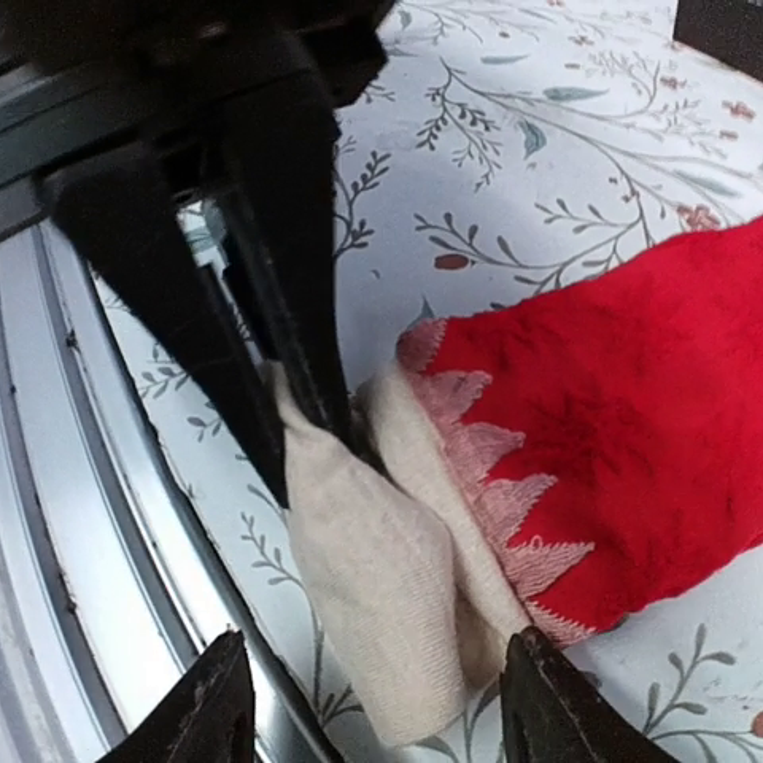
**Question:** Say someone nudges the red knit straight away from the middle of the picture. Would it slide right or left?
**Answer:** right

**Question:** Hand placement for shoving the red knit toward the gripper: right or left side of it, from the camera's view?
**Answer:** right

